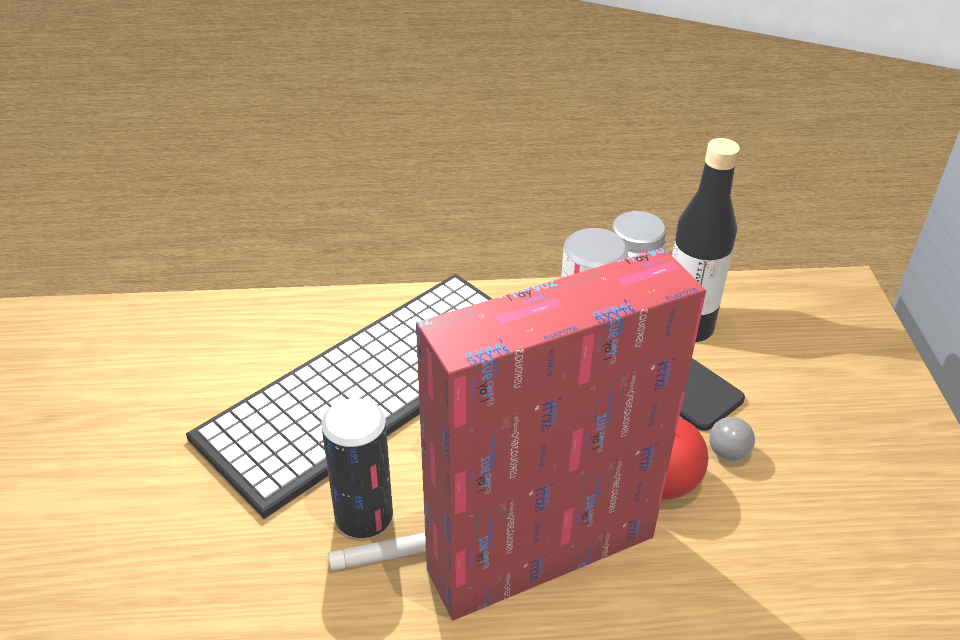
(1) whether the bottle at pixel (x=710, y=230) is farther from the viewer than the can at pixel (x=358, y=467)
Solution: Yep
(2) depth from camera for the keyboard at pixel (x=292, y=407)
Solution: About 0.989 metres
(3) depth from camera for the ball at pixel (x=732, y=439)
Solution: About 0.933 metres
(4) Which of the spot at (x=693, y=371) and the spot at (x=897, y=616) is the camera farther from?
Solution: The spot at (x=693, y=371)
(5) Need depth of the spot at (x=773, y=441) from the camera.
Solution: About 0.981 metres
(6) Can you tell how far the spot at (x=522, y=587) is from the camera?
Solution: About 0.846 metres
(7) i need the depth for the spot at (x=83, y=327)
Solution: About 1.093 metres
